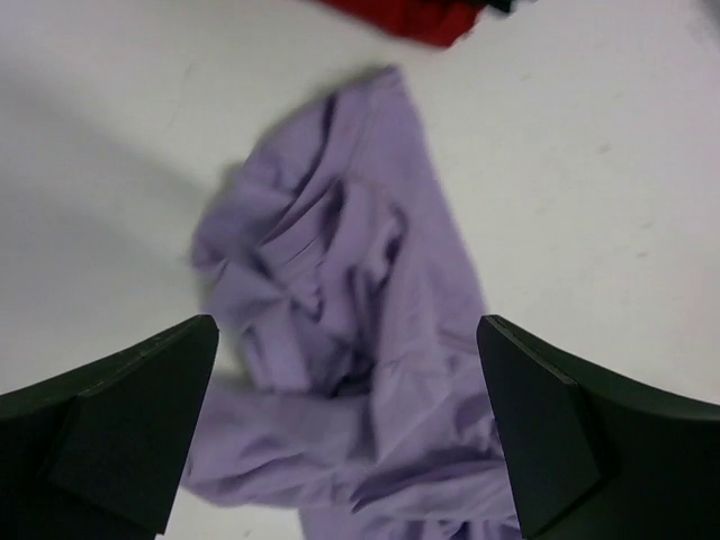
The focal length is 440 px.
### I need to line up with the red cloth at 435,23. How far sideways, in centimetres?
Right 5.1 centimetres

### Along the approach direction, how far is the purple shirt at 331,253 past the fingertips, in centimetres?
9.5 centimetres

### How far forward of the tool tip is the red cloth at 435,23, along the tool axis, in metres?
0.208 metres

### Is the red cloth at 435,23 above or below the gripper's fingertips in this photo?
Above

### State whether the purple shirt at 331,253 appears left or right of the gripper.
Left

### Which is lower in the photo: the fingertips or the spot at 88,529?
The spot at 88,529

